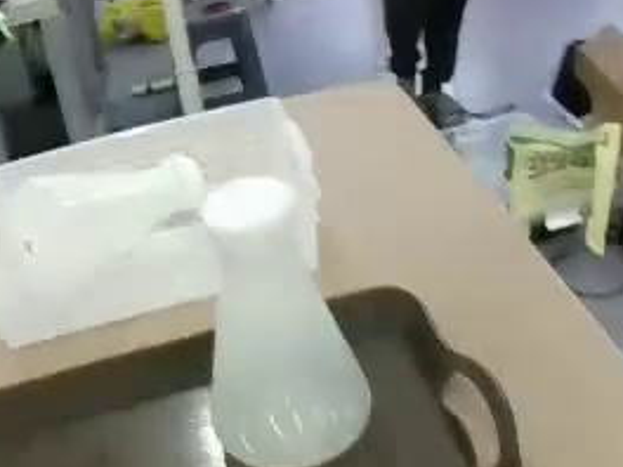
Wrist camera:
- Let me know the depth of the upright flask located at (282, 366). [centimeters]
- 48.0 cm
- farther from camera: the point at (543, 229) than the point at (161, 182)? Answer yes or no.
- yes
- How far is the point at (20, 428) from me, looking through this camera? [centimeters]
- 58.9 cm
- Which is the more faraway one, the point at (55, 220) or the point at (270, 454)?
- the point at (55, 220)
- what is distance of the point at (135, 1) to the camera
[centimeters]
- 420.3 cm
